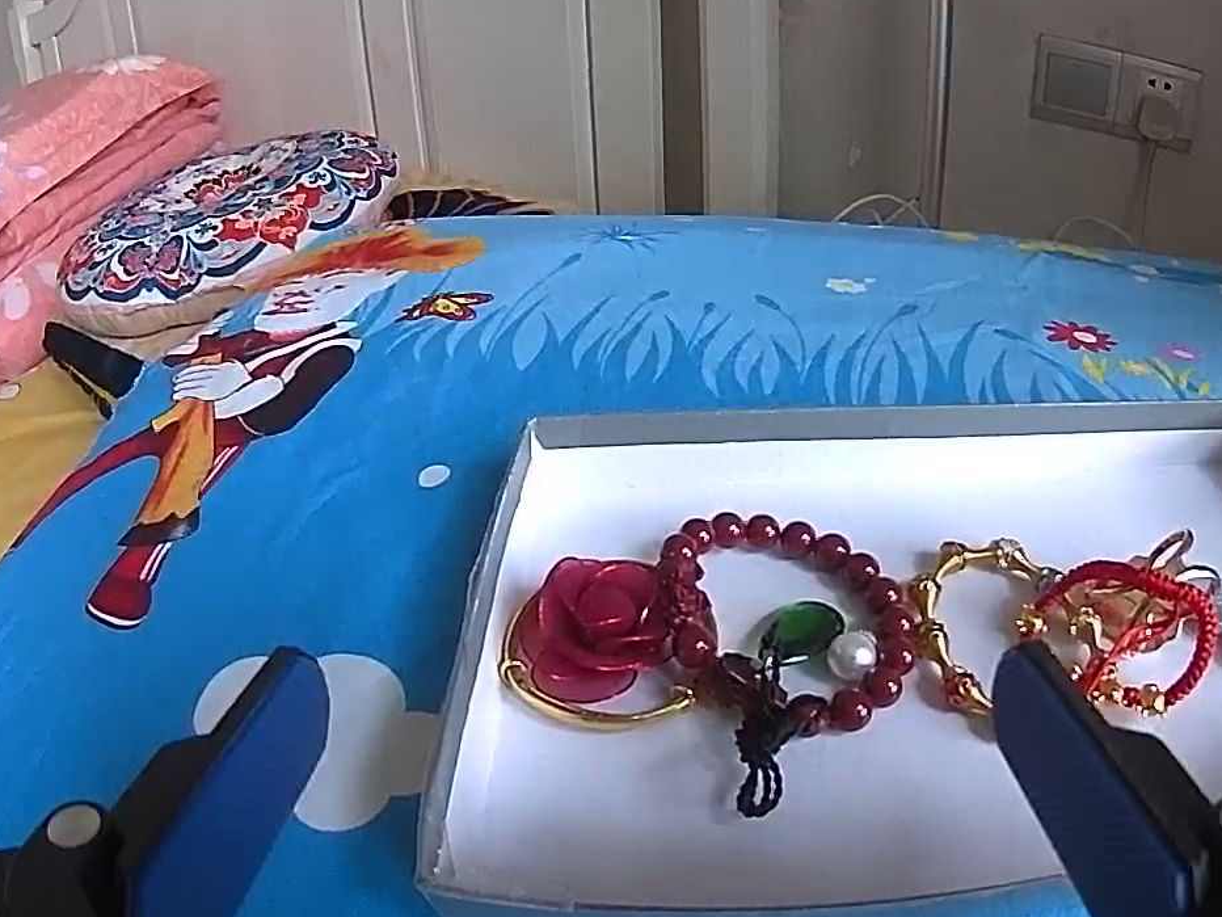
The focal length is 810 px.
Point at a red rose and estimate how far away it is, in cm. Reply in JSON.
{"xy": [594, 627], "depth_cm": 21.2}
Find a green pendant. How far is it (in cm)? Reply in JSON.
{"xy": [797, 632], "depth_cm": 22.7}
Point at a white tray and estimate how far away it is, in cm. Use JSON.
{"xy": [550, 828], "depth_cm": 18.5}
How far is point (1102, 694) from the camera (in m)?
0.197
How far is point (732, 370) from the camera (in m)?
0.361
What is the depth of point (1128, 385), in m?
0.342
